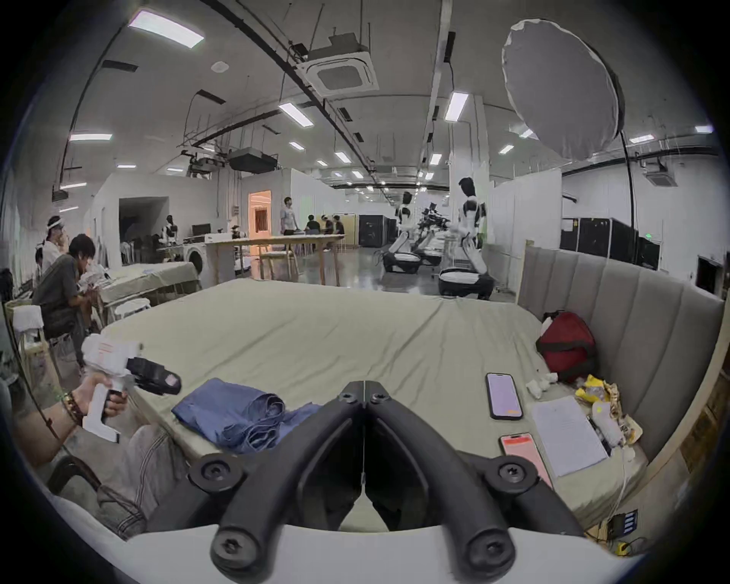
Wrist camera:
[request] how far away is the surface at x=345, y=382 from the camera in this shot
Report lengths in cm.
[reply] 49.1 centimeters
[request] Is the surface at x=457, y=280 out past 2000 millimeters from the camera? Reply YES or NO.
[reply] YES
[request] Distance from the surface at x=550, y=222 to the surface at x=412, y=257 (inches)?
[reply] 97.6 inches
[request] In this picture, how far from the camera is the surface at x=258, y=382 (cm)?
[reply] 46.0 centimeters
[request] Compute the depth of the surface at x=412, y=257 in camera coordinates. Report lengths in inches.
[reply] 155.5 inches
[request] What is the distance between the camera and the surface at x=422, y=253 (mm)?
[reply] 4765 millimeters
